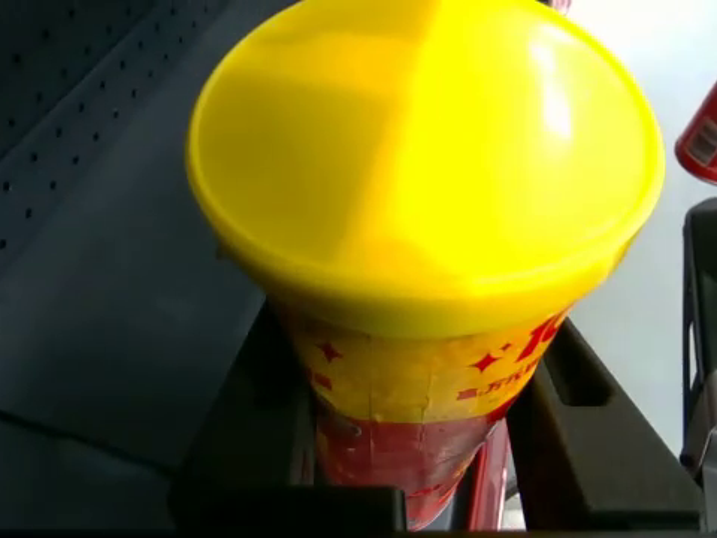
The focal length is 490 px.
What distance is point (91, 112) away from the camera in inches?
13.81

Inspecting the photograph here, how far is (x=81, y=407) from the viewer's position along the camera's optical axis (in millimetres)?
256

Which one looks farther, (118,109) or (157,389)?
(118,109)

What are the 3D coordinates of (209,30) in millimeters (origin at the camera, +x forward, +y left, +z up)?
(458, 137, 218)

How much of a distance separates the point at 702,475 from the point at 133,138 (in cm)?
51.9

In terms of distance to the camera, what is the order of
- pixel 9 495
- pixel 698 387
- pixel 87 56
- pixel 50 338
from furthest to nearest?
pixel 698 387 → pixel 87 56 → pixel 50 338 → pixel 9 495

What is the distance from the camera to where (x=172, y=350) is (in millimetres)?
276

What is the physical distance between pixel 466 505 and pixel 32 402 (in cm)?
22.7

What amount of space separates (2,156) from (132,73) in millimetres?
124

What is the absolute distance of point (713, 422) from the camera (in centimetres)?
39.7

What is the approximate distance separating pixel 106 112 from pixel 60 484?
255mm

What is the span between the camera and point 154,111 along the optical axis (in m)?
0.390

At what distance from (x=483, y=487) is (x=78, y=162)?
331 mm

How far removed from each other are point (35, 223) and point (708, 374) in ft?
1.749

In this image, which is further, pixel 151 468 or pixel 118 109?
pixel 118 109

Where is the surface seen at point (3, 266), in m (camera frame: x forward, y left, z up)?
(0.301, 0.215, 0.001)

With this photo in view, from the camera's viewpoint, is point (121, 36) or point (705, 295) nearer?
point (121, 36)

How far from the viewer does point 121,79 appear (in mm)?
370

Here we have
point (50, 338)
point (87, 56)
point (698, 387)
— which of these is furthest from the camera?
point (698, 387)

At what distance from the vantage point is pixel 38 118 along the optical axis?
0.312 meters

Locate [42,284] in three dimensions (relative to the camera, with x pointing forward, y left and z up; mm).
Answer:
(298, 190, -10)

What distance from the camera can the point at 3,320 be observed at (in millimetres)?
283

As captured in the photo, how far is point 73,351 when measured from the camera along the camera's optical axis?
273 mm
